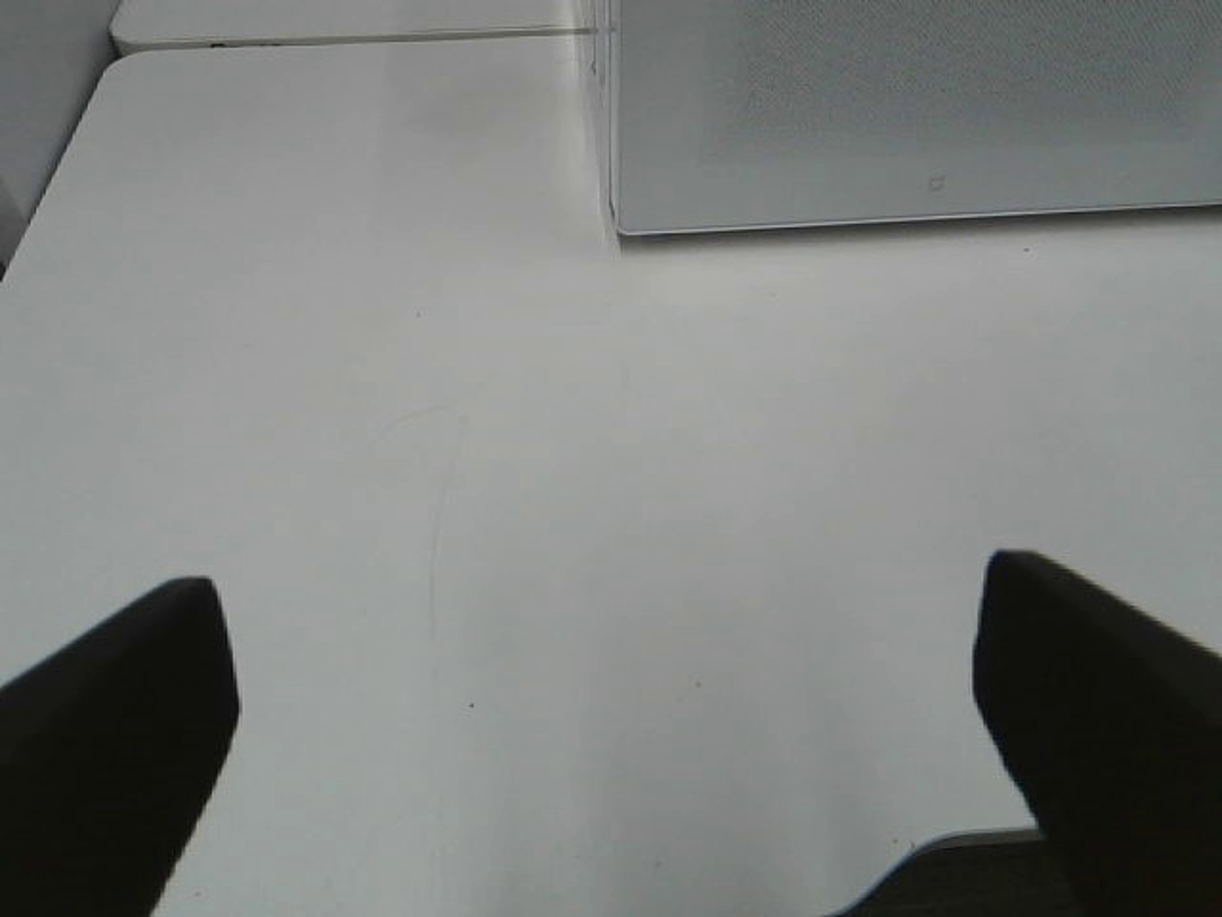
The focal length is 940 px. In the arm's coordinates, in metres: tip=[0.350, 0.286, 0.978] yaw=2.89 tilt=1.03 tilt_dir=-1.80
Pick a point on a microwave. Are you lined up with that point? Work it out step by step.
Microwave: at (749, 113)
Where the gripper would land if lowered vertically: below the image
Error right in the image ≈ 0.070 m
Error up in the image ≈ 0.369 m
Image right, in the arm's axes = (cos(yaw), sin(yaw)) = (cos(2.89), sin(2.89)) = (-0.969, 0.249)
Image up, in the arm's axes = (-sin(yaw), cos(yaw)) = (-0.249, -0.969)
Move = error right · image right + error up · image up = 0.070 · (-0.969, 0.249) + 0.369 · (-0.249, -0.969) = (-0.160, -0.340) m
New position = tip + move = (0.350, 0.286) + (-0.160, -0.340) = (0.190, -0.054) m
Distance to move = √((-0.160)² + (-0.340)²) = 0.376 m
Lined up (within 0.02 m)? 0.376 ≥ 0.02, so no
